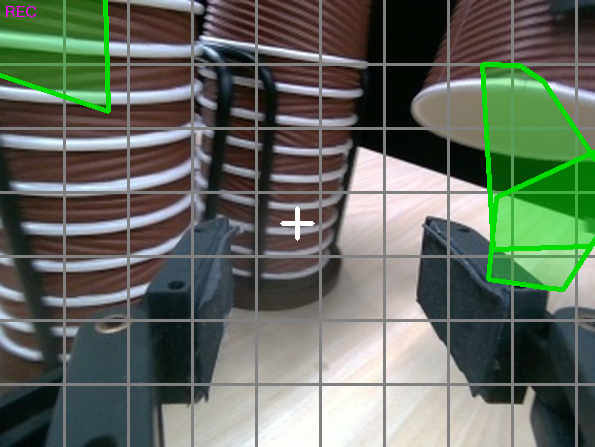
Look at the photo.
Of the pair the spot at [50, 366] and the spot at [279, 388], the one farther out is the spot at [279, 388].
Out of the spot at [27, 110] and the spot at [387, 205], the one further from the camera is the spot at [387, 205].
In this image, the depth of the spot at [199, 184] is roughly 18 cm.
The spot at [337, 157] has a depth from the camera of 22 cm.
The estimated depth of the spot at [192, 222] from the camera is 17 cm.
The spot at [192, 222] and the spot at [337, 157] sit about 9 cm from each other.
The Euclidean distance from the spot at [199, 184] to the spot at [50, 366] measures 9 cm.
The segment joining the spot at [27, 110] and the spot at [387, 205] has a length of 33 cm.
